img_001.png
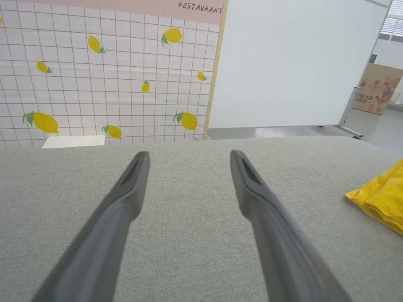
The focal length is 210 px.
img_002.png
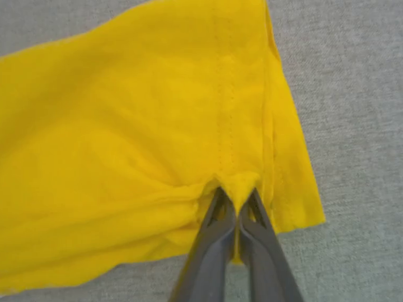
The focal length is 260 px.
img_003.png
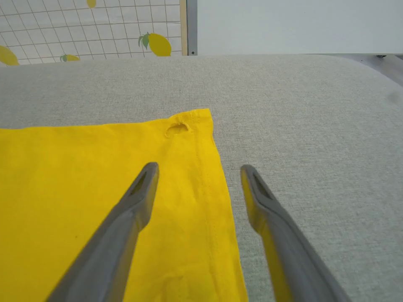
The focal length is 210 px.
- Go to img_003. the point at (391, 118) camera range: 0.232 m
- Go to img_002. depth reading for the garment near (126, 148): 0.121 m
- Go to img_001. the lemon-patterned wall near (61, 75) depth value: 0.669 m
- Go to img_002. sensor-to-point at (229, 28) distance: 0.114 m
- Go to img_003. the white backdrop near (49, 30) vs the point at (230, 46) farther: The point at (230, 46)
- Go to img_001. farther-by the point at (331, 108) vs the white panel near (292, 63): 0.292 m
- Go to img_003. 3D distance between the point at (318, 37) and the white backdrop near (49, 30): 1.094 m
